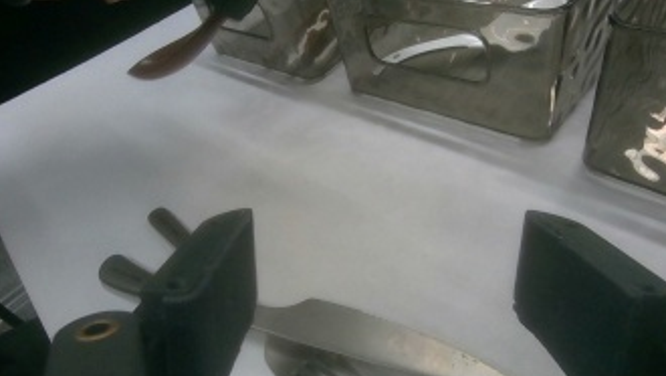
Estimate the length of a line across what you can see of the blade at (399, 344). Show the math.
Physical size ≈ 1.5 cm
Endpoints: (393, 367), (404, 328)
Size in pixels = sqrt((404 - 393)^2 + (367 - 328)^2) = 41 px
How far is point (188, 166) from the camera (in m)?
0.309
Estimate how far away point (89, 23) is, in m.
1.055
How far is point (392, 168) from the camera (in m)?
0.260
